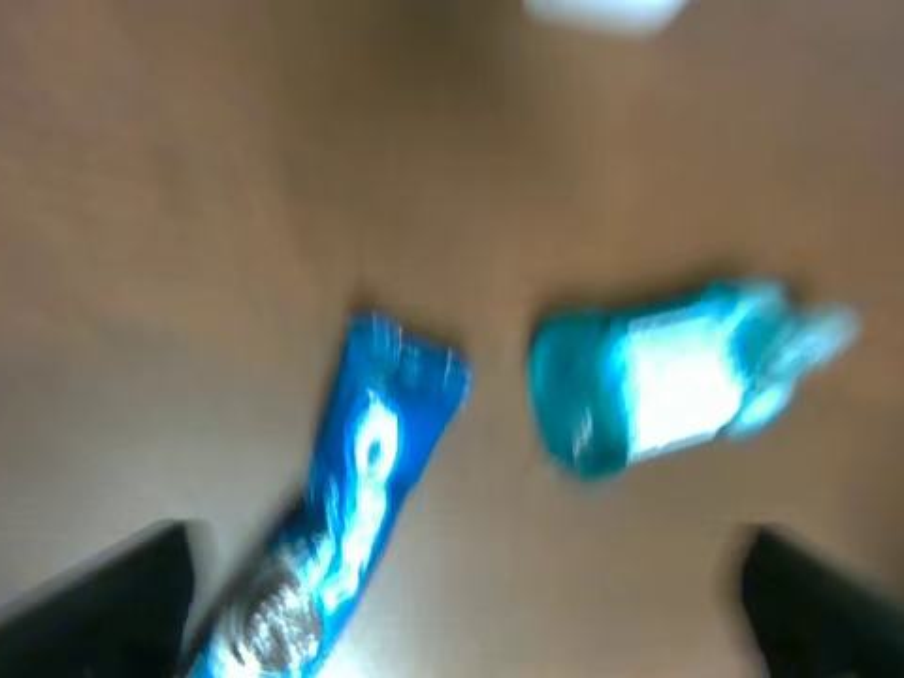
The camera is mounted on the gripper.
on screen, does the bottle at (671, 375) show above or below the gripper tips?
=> above
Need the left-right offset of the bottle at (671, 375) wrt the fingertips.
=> right by 10 centimeters
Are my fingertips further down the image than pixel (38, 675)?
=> no
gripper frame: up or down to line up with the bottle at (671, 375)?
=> down
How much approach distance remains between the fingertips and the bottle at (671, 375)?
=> about 20 centimeters
